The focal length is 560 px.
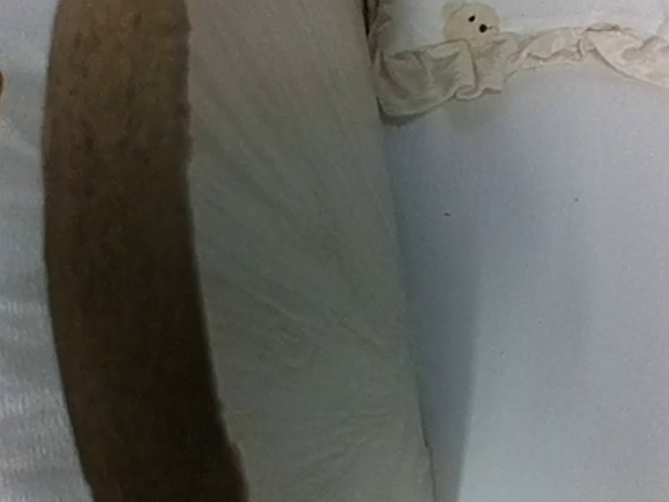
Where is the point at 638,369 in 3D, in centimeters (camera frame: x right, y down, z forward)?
(15.9, 5.9, 25.7)

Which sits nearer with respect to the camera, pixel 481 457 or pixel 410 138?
pixel 481 457

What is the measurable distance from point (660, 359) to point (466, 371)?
0.106m

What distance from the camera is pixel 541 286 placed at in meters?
0.280

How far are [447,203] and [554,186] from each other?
0.202 feet

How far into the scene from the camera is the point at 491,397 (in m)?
0.270

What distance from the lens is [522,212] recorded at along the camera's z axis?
0.292 metres

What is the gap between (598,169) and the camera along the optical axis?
289 mm

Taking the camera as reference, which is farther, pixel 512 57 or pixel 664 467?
pixel 512 57

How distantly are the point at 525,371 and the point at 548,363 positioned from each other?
0.042 feet

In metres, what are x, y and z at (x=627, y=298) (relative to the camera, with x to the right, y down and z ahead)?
(0.155, 0.022, 0.268)

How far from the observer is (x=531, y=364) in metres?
0.270

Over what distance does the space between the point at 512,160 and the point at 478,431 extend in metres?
0.150

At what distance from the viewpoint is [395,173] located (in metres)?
0.314

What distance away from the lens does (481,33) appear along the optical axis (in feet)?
0.969

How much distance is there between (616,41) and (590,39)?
1.6 cm

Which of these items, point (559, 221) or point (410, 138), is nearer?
point (559, 221)

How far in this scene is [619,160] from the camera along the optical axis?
28.8 centimetres

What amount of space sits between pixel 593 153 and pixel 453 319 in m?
0.126

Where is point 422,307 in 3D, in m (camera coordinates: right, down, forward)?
(0.047, 0.030, 0.290)

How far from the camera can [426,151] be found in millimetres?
313
